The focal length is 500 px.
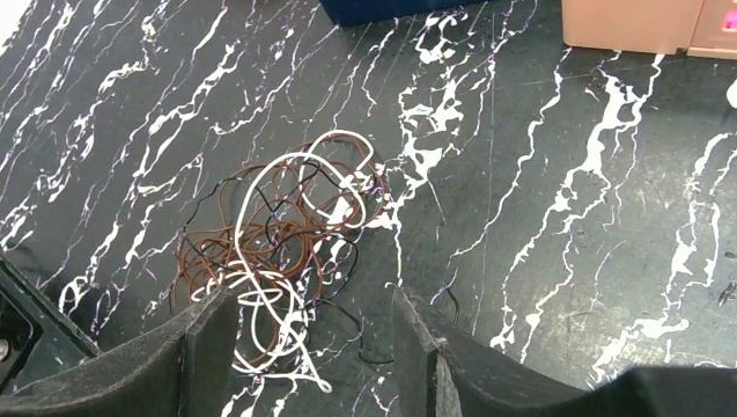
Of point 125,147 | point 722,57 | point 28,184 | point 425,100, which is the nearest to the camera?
point 722,57

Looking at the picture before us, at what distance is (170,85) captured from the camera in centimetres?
46.7

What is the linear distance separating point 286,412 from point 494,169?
7.88 inches

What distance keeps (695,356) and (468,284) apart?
115mm

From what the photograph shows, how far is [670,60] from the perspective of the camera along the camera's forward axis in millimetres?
304

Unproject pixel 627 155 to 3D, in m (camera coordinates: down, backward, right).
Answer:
(-0.029, -0.293, 0.145)

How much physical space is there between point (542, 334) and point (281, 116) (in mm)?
250

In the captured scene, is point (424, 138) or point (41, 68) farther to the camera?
point (41, 68)

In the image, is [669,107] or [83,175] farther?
[83,175]

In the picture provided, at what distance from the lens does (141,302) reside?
15.05 inches

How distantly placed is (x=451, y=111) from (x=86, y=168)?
1.157ft

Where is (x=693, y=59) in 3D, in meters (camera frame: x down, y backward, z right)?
(-0.084, -0.300, 0.184)

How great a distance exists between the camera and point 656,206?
277 millimetres

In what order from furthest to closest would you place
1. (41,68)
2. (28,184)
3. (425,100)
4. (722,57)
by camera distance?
(41,68)
(28,184)
(425,100)
(722,57)

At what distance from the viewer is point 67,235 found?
44.5 centimetres

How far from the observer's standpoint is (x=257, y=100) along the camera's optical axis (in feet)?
1.368

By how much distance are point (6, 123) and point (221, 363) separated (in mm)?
592

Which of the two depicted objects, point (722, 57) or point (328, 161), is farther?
point (328, 161)

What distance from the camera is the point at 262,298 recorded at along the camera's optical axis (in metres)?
0.341

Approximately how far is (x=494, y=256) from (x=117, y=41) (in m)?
0.461

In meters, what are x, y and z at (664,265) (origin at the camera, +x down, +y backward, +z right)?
(0.030, -0.264, 0.152)

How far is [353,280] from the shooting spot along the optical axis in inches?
12.77

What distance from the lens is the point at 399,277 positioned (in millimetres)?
314
